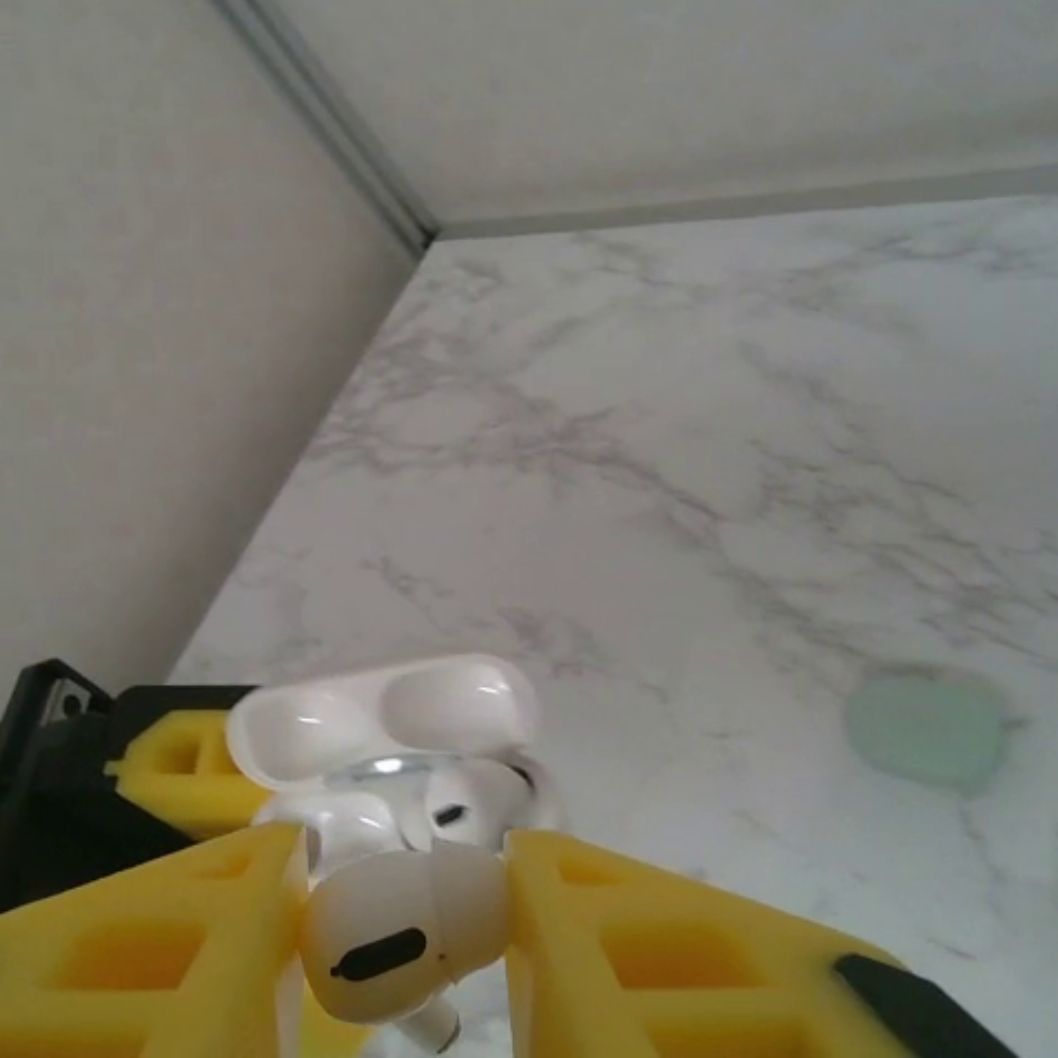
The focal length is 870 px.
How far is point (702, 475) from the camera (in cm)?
52.6
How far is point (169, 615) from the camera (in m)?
0.795
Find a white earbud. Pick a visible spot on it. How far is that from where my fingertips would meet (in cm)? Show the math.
Where the fingertips would meet: pixel (414, 854), depth ≈ 9.4 cm
White earbud: pixel (398, 923), depth ≈ 8.6 cm
Ahead = object depth - fingertip depth = 8.6 - 9.4 = -0.8 cm
Right of the fingertips ≈ -0.2 cm
Down from the fingertips ≈ 0.4 cm
Total distance = √(ahead² + right² + down²) = √((-0.8)² + (-0.2)² + 0.4²) = 0.9 cm
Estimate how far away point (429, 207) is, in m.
0.875
